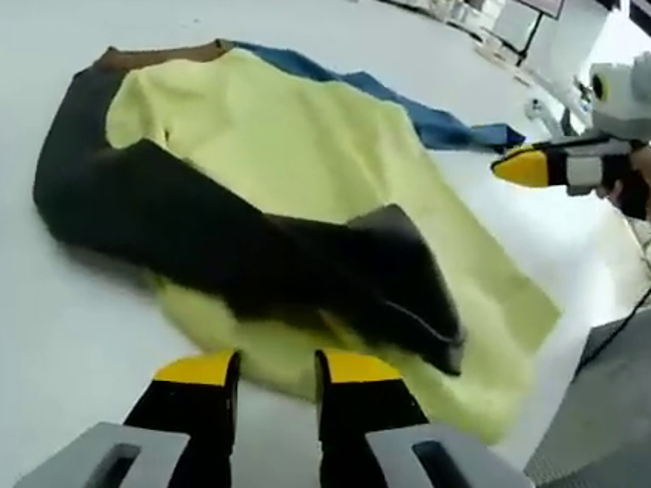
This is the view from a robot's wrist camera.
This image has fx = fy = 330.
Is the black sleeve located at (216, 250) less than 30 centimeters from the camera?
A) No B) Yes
B) Yes
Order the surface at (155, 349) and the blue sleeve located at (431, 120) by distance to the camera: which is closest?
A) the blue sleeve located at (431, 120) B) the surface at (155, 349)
B) the surface at (155, 349)
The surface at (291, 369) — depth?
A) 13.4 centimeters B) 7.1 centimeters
A) 13.4 centimeters
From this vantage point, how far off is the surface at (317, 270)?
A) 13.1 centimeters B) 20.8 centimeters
A) 13.1 centimeters
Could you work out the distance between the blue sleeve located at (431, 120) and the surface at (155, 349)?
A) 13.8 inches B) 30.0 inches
A) 13.8 inches
